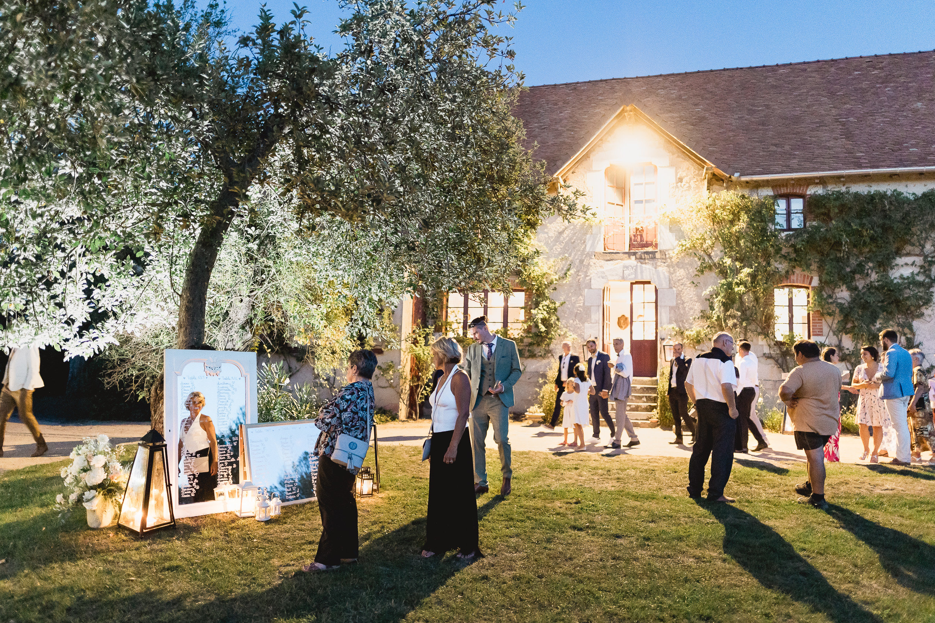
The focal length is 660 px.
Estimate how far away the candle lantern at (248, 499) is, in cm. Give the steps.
Opposite edges: (249, 481), (244, 517)
True span ≈ 34.0 cm
Apparent span = sqrt((249 - 244)^2 + (517 - 481)^2) = 36 px
Distance from the camera = focal length * true span / apparent span = 660 * 34.0 / 36 = 623.3 cm
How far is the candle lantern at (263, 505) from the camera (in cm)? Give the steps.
Opposite edges: (261, 492), (262, 521)
True span ≈ 27.1 cm
Apparent span = sqrt((262 - 261)^2 + (521 - 492)^2) = 29 px
Distance from the camera = focal length * true span / apparent span = 660 * 27.1 / 29 = 616.8 cm
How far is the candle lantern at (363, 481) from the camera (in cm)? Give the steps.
Opposite edges: (365, 467), (365, 496)
True span ≈ 31.6 cm
Apparent span = 496 - 467 = 29 px
Distance from the camera = focal length * true span / apparent span = 660 * 31.6 / 29 = 719.2 cm
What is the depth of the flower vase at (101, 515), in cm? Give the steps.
Opposite edges: (86, 513), (116, 513)
True span ≈ 26.7 cm
Apparent span = 116 - 86 = 30 px
Distance from the camera = focal length * true span / apparent span = 660 * 26.7 / 30 = 587.4 cm
